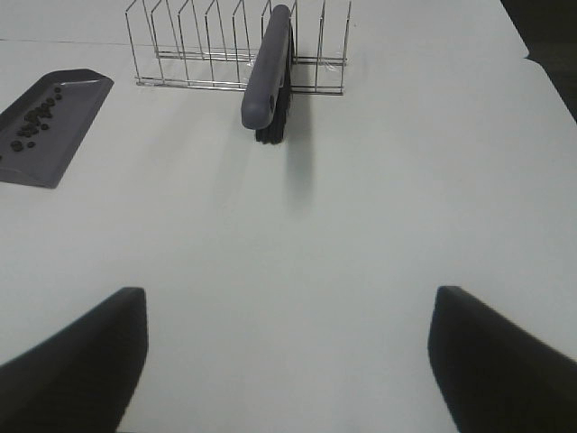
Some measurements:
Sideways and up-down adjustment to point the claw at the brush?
The move is 0.5 inches to the left and 1.3 inches up.

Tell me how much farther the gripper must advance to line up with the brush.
The brush: 14.5 inches.

